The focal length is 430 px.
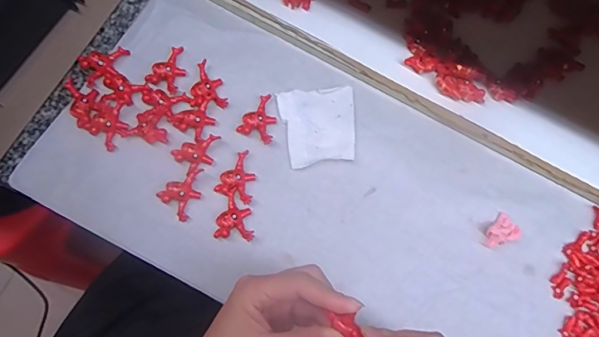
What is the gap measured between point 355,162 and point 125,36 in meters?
0.26

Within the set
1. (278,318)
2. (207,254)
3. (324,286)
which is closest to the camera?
(324,286)

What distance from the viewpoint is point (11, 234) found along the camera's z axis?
0.62m

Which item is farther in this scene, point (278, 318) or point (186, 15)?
point (186, 15)

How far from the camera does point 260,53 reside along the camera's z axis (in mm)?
443

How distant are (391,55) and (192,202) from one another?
242 millimetres

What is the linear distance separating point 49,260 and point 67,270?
5.9 centimetres

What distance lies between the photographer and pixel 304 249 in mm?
400

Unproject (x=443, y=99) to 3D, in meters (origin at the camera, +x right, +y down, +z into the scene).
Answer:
(0.141, -0.067, 0.425)

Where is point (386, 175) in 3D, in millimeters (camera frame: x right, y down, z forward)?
(84, 6, 420)

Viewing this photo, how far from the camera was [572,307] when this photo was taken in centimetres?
39.8

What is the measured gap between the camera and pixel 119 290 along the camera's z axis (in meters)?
0.50

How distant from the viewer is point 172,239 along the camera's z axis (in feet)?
1.28

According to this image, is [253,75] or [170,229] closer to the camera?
[170,229]

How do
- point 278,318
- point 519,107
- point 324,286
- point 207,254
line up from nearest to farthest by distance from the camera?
point 324,286 → point 278,318 → point 207,254 → point 519,107

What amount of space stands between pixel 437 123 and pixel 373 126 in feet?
0.21

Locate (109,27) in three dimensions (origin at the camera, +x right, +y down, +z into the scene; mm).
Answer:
(-191, -142, 437)

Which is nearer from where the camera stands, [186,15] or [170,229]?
[170,229]

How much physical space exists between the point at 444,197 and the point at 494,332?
12.6 centimetres

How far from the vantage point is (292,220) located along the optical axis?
40.5cm

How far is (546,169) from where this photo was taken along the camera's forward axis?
420mm

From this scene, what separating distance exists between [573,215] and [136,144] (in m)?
0.43

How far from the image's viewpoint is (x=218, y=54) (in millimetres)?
443
